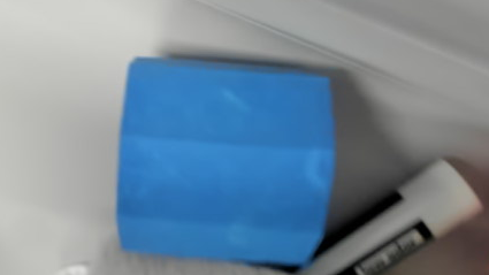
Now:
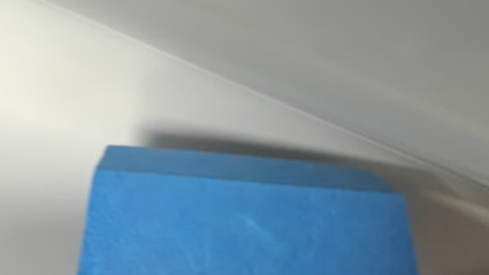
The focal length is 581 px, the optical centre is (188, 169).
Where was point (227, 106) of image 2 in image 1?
[219, 29]
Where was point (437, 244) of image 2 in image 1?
[372, 126]
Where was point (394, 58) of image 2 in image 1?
out of view
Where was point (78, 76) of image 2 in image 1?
[115, 10]
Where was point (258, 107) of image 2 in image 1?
[241, 29]
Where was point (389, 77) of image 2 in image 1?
[333, 5]
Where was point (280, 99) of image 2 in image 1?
[256, 23]
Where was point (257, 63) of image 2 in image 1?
out of view
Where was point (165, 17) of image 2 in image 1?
out of view
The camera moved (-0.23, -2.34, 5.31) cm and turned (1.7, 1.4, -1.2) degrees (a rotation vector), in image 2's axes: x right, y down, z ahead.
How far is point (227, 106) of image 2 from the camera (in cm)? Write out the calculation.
In image 1: (219, 29)
Lens distortion: small
Corrected for the turn = (219, 29) rotated by (-1.7, -1.4, 1.2) degrees = (207, 48)
Shift in y = 48 - 106 = -58 px
Pixels from centre = 48 - 169 = -121 px
Depth = (focal length * move down - pixels from centre * move ahead) / shift = (581 * (-2.34) - (-121) * 5.31) / (-58) = (-1359.54 - (-642.51)) / (-58) = -717.03 / (-58) = 12.4 cm
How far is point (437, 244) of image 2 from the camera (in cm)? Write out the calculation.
In image 1: (372, 126)
Lens distortion: small
Corrected for the turn = (372, 126) rotated by (-1.7, -1.4, 1.2) degrees = (357, 147)
Shift in y = 147 - 244 = -97 px
Pixels from centre = 147 - 169 = -22 px
Depth = (focal length * move down - pixels from centre * move ahead) / shift = (581 * (-2.34) - (-22) * 5.31) / (-97) = (-1359.54 - (-116.82)) / (-97) = -1242.72 / (-97) = 12.8 cm
